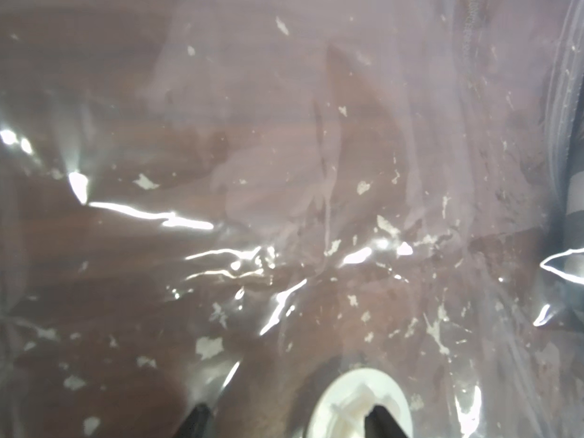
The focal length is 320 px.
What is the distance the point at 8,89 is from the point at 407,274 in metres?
0.168

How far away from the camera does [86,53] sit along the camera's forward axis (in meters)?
0.101

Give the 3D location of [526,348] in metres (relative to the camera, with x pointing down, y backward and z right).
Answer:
(0.078, -0.206, 0.151)

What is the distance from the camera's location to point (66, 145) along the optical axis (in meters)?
0.096

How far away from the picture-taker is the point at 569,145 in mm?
258

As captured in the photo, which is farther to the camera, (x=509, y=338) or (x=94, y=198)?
(x=509, y=338)

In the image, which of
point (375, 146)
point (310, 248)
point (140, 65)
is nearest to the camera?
point (140, 65)

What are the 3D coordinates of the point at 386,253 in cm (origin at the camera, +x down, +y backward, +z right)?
(1.6, -15.5, 4.6)

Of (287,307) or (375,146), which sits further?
(375,146)

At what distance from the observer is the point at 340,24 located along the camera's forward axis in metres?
0.155

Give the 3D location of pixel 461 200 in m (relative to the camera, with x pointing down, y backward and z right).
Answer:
(-0.010, -0.189, 0.099)

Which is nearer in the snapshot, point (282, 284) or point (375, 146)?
point (282, 284)

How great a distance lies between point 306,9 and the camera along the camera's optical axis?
14.6cm

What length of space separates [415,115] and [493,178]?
0.076m

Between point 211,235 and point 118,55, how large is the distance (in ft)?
0.212

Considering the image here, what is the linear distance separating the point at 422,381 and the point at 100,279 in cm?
14.9

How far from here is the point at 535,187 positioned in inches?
9.17

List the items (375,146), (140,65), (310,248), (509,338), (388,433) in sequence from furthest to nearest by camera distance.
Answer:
(509,338), (375,146), (310,248), (140,65), (388,433)

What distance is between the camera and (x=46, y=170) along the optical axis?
0.093 meters

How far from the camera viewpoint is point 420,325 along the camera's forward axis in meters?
0.161

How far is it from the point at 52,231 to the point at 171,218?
0.110 ft

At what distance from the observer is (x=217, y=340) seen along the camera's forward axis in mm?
111

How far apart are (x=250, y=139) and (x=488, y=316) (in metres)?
0.169
